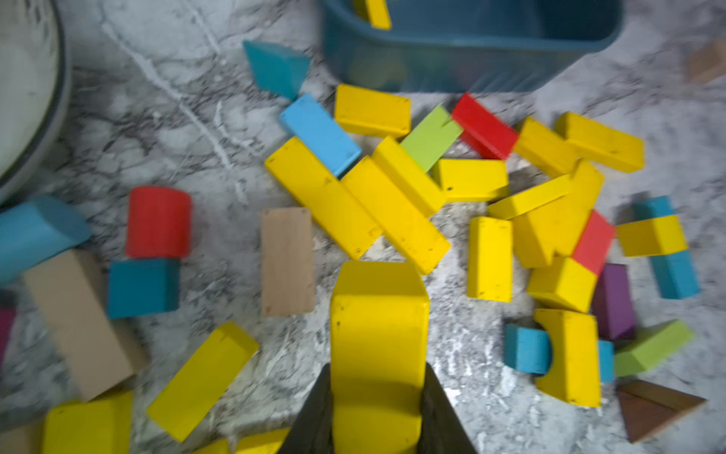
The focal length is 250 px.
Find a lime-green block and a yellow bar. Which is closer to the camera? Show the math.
Lime-green block: pixel (437, 131), depth ~ 20.0 cm
Yellow bar: pixel (293, 164), depth ~ 17.2 cm
Depths: 17.2 < 20.0
Closer to the camera: yellow bar
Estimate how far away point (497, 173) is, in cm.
20.6
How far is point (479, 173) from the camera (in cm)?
20.2
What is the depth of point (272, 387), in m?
0.162
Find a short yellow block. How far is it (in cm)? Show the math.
Pixel: (195, 388)
Edge pixels: (185, 364), (221, 395)
Apparent size = sqrt((221 - 185)**2 + (395 - 364)**2) = 48 px
Physical size ~ 2.5 cm
Distance = focal length * physical size / apparent size = 250 * 2.5 / 48 = 13.0 cm
